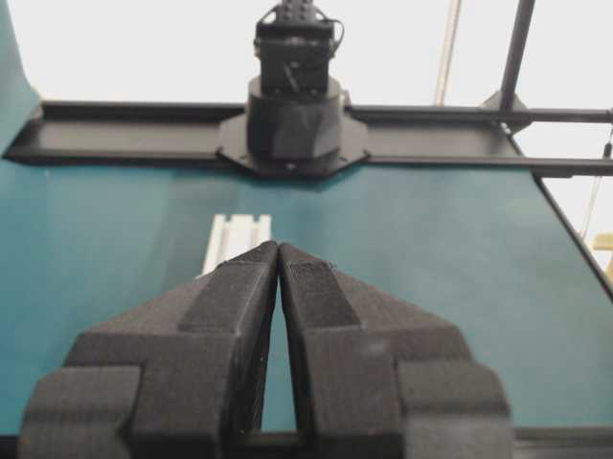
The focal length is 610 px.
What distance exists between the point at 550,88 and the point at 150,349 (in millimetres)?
1229

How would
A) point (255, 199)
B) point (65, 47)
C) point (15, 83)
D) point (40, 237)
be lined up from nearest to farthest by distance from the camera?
1. point (40, 237)
2. point (255, 199)
3. point (15, 83)
4. point (65, 47)

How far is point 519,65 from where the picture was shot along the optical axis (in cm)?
96.9

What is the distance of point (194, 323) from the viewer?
0.328 ft

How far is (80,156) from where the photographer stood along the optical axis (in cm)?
86.4

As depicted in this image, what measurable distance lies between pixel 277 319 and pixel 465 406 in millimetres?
512

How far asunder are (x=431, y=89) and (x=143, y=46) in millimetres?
537

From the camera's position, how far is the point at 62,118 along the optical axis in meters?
1.007

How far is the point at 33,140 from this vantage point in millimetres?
930

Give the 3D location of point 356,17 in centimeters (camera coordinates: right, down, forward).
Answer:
(10.8, -36.9, 107.7)

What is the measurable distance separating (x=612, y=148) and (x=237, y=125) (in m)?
0.598

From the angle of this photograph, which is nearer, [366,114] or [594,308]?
[594,308]

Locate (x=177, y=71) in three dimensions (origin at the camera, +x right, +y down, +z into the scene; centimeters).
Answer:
(-21.5, -28.1, 110.8)

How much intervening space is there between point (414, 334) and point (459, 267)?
1.937 ft

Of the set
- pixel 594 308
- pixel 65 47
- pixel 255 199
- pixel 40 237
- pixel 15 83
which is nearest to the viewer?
pixel 594 308

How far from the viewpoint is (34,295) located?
2.020 ft

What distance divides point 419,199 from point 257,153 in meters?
0.235

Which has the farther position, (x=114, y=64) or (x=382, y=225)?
(x=114, y=64)

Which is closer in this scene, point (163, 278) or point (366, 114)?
point (163, 278)

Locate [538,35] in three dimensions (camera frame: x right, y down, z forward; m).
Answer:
(0.449, -0.351, 1.120)

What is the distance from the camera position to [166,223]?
73.6cm

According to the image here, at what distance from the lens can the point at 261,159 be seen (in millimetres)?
848

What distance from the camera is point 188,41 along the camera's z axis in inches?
42.40
